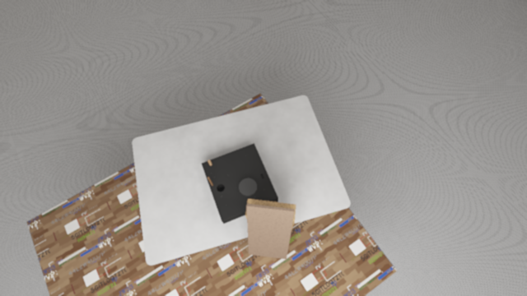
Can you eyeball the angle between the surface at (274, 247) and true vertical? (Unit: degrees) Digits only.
19
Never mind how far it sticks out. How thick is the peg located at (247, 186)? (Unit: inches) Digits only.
2.1
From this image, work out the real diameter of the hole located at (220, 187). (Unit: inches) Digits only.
0.9
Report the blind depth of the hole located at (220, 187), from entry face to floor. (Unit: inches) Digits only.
1.1
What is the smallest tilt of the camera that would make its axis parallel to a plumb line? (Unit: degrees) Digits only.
24
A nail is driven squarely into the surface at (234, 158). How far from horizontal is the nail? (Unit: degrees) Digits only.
90
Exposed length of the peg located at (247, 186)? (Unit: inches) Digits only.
0.4
